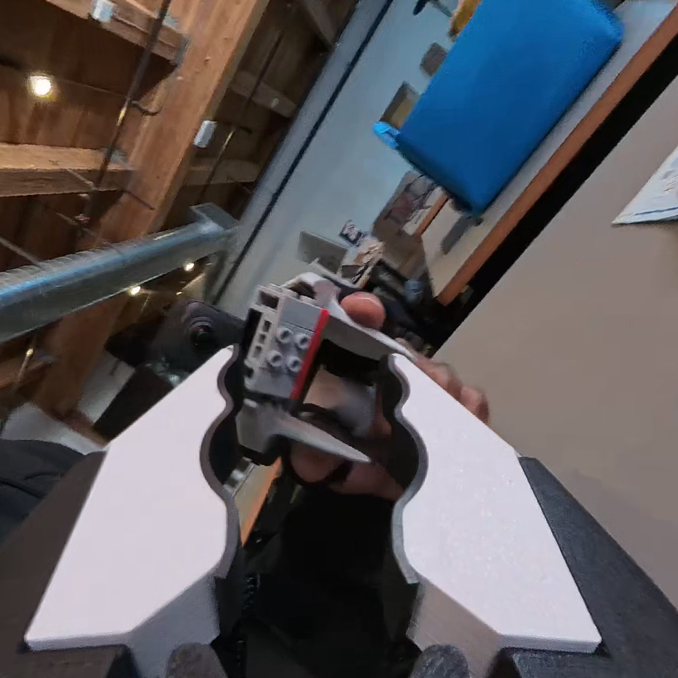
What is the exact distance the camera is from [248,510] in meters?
1.686

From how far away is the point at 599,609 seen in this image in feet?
0.212

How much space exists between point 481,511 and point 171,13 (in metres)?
5.330

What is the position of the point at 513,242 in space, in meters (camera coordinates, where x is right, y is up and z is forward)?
(0.361, 0.186, 1.067)

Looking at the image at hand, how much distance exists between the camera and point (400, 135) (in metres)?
1.133

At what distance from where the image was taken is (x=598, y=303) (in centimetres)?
33.1

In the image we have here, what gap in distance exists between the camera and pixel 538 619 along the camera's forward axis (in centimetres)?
6.3

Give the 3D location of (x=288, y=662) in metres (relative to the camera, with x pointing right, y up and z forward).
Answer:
(-0.032, -0.201, 0.273)

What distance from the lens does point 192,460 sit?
87mm

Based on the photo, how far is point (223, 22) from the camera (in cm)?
446.8

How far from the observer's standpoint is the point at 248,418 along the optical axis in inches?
6.70

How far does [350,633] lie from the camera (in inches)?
11.45

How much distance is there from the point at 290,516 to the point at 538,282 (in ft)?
0.973

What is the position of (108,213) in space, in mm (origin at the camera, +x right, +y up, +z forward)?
(-2347, 1204, 5010)
